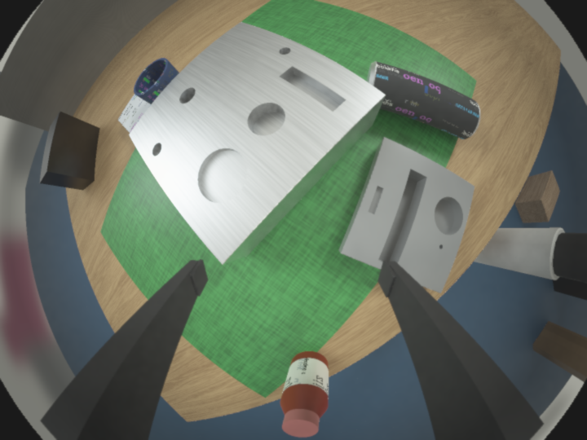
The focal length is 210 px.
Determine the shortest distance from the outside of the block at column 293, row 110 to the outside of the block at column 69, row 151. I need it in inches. Around 8 in.
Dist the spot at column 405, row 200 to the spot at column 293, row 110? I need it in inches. Around 6 in.
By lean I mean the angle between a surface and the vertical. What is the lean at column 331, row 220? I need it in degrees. Around 90 deg.
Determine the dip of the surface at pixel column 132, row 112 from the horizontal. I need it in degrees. Around 0 deg.
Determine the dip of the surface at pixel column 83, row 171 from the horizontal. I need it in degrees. Around 90 deg.
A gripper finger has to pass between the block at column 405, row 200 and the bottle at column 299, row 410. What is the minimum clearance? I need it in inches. Around 5 in.
